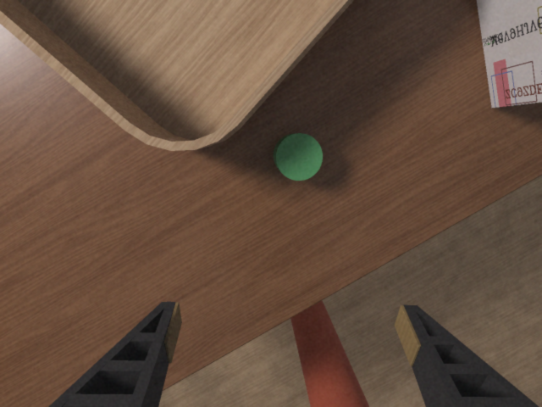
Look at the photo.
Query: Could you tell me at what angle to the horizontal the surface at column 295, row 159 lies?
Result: 0°
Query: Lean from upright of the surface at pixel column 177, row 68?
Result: 90°
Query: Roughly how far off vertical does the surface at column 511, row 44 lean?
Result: 0°
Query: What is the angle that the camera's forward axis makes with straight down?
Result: 12°
